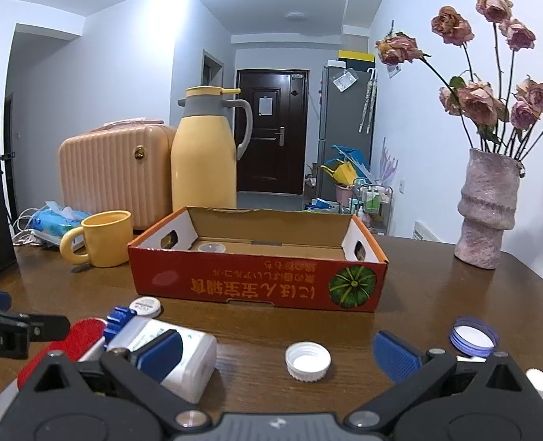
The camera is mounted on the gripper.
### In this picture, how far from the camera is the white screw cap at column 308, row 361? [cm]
24.3 cm

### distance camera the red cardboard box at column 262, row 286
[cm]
34.7 cm

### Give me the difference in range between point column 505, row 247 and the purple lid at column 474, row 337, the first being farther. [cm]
37.6 cm

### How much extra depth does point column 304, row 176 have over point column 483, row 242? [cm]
431.1 cm

